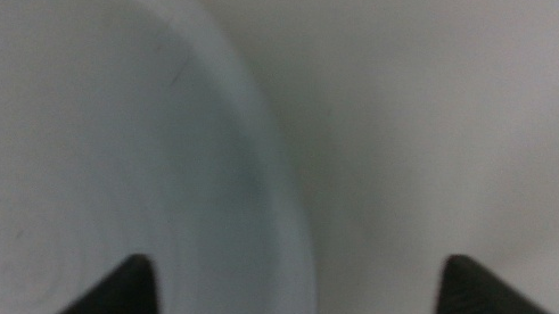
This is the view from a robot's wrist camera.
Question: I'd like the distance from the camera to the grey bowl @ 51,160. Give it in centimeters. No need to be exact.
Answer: 17 cm.

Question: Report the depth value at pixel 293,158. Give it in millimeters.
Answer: 149 mm.

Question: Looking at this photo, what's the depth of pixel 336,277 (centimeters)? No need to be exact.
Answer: 15 cm.

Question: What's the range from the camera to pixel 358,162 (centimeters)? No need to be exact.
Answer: 15 cm.

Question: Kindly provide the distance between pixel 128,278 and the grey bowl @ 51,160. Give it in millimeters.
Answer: 81 mm.

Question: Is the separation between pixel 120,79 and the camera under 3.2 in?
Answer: Nope.

